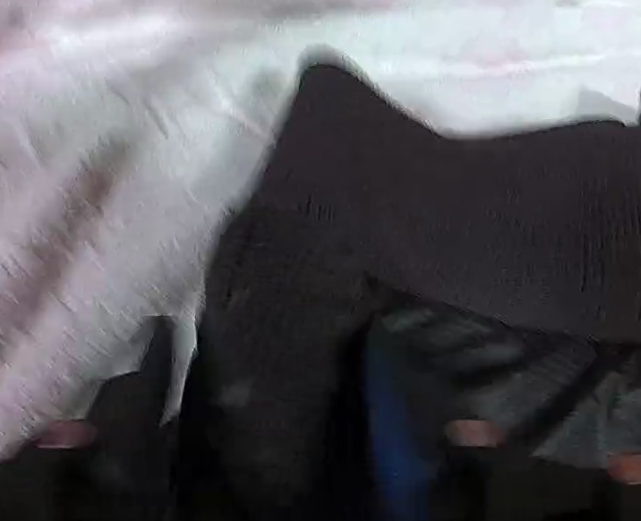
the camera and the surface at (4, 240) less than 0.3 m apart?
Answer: Yes
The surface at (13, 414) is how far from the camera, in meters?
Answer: 0.146 m
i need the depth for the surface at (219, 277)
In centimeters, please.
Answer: 14.1 cm
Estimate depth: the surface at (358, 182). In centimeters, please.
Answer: 17.2 cm
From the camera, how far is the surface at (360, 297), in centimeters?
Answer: 14.1 cm
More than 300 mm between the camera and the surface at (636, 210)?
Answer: No
